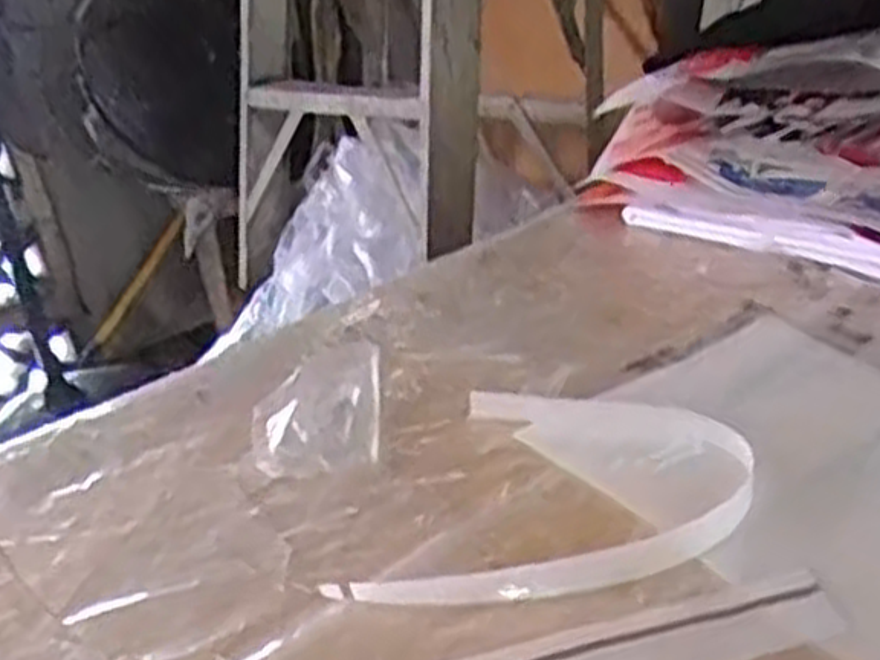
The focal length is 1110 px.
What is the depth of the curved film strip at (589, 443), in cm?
52.7
